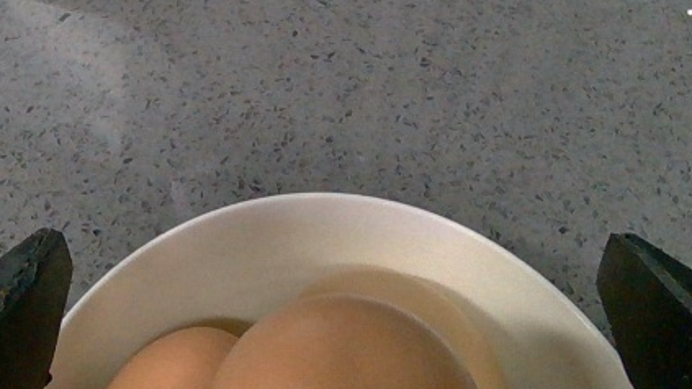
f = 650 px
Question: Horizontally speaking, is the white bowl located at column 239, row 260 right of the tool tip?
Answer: no

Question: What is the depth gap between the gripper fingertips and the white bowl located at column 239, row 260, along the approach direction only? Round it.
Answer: roughly 3 cm

